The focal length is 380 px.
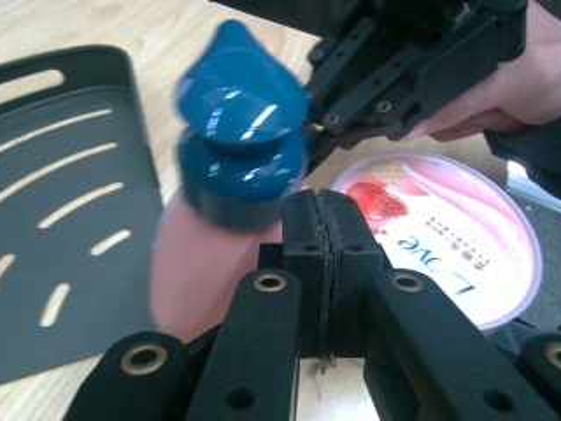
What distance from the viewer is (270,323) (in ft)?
0.206

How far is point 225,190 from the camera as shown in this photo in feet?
0.394

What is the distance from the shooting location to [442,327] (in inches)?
2.40

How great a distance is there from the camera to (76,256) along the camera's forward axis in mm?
220

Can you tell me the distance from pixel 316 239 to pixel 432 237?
0.383 feet

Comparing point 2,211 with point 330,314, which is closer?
point 330,314

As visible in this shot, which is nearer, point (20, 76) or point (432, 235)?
point (432, 235)

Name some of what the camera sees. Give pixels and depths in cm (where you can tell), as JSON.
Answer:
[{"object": "teal cap", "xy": [239, 132]}, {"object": "white printed lid", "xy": [444, 244], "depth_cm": 18.0}]

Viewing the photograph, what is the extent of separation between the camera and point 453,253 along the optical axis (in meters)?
0.176

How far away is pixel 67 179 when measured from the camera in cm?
25.3

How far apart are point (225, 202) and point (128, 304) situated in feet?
0.384

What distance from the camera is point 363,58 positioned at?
0.174 metres

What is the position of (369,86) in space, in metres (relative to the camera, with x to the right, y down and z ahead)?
(0.037, -0.052, 0.158)

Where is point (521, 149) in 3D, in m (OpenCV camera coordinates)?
(0.138, -0.035, 0.216)

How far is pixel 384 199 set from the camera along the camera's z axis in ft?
0.641

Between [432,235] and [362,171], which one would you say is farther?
[362,171]

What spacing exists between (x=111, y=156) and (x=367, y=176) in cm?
17.9

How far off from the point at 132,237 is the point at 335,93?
14.6cm
